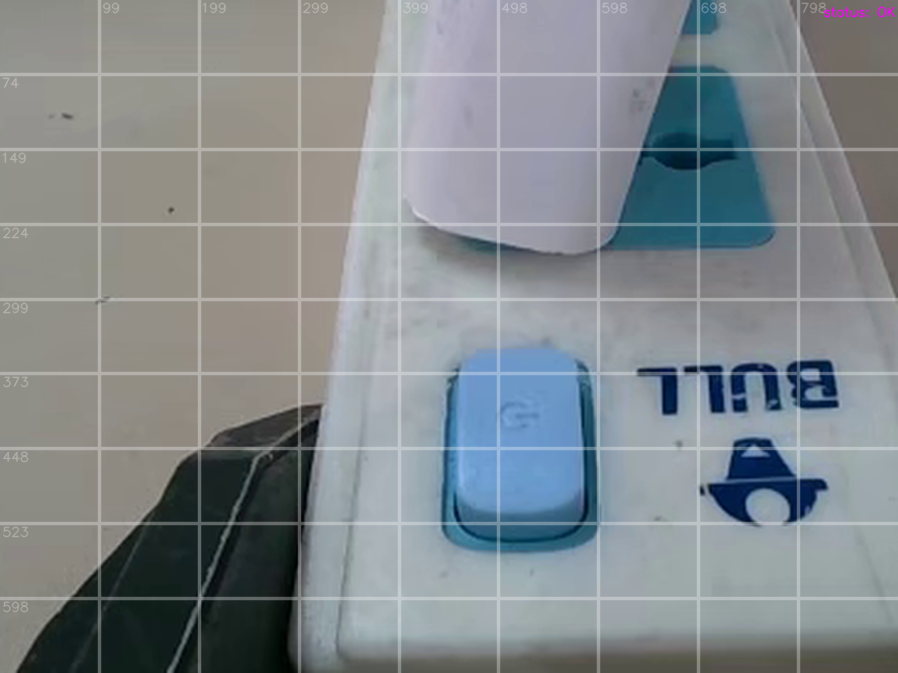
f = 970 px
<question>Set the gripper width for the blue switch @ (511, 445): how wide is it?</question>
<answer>11 mm.</answer>
